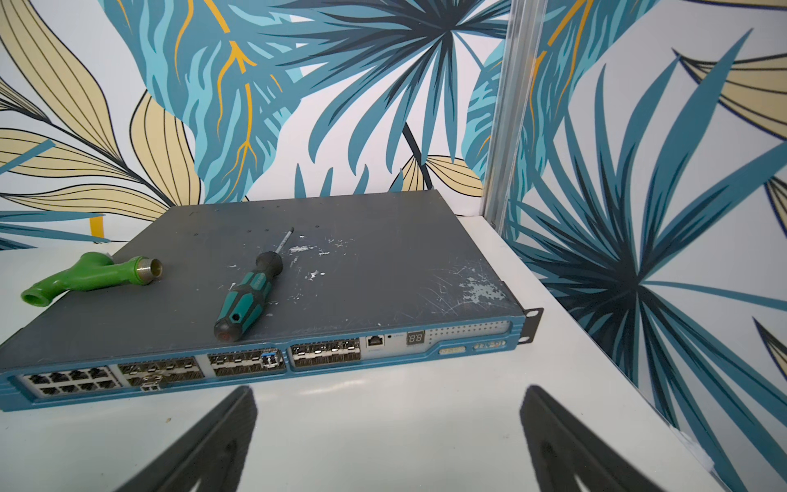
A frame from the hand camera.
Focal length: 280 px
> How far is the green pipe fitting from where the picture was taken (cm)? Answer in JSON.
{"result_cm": 27.4}
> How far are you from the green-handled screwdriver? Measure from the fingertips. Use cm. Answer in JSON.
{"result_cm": 17.1}
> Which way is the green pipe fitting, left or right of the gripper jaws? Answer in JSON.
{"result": "left"}
